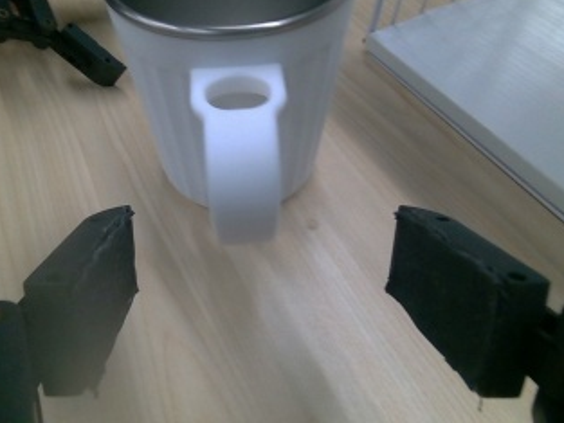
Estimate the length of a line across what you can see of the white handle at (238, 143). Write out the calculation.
Physical size: about 5.1 cm
Edges: (238, 67), (238, 242)
Size in pixels = 242 - 67 = 175 px
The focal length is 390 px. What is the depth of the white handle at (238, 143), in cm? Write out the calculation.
Distance from the camera = focal length * physical size / size in pixels = 390 * 5.1 / 175 = 11.4 cm
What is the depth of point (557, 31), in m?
0.230
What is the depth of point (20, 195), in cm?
21.1
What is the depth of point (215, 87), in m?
0.112
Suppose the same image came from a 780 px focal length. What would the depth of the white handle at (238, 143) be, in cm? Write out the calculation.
Distance from the camera = focal length * physical size / size in pixels = 780 * 5.1 / 175 = 22.7 cm
